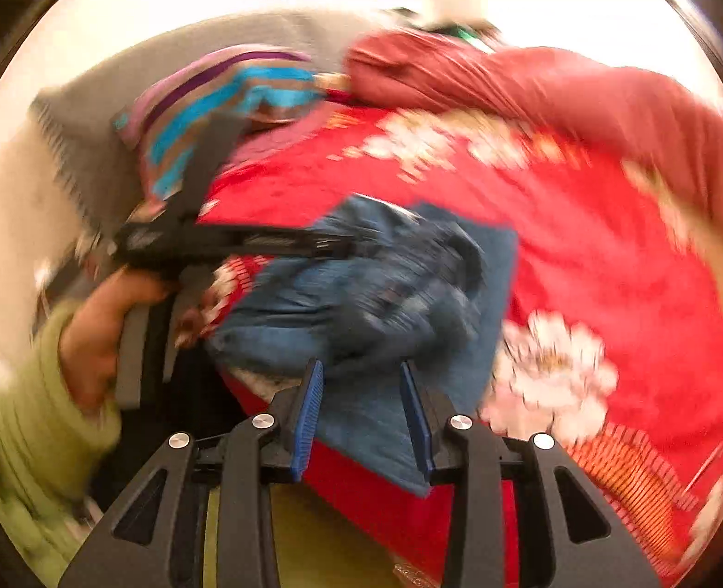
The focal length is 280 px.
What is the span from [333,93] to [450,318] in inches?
36.57

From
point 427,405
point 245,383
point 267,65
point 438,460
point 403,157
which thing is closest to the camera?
point 438,460

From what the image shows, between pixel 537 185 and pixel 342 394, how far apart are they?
38.0 cm

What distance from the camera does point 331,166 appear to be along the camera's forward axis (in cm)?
46.2

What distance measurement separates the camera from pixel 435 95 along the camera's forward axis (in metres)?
0.612

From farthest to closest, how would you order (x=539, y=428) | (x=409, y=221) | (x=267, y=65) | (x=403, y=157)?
(x=267, y=65) > (x=403, y=157) > (x=409, y=221) > (x=539, y=428)

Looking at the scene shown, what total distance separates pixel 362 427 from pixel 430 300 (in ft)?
0.266

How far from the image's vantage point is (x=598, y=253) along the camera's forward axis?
224 mm

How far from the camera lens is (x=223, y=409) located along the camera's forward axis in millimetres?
220

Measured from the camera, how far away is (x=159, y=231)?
0.122m

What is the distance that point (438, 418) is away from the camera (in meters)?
0.082

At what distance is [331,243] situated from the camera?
180 mm

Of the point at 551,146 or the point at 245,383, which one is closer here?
the point at 245,383

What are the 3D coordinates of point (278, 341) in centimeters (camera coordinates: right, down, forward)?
(-5.3, 3.0, 17.3)

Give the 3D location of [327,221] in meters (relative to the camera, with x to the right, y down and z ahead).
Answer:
(-0.031, -0.066, 0.253)

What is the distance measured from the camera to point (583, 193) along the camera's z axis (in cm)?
30.4

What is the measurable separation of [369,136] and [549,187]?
38.9 centimetres

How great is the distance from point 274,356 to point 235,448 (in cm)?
10.7

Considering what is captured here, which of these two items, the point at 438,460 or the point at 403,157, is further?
the point at 403,157

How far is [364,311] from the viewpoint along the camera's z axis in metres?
0.152

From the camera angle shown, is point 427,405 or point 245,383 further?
point 245,383

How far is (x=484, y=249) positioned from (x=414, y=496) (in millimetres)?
197

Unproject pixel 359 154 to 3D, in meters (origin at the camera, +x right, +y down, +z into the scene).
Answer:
(-0.004, -0.260, 0.483)
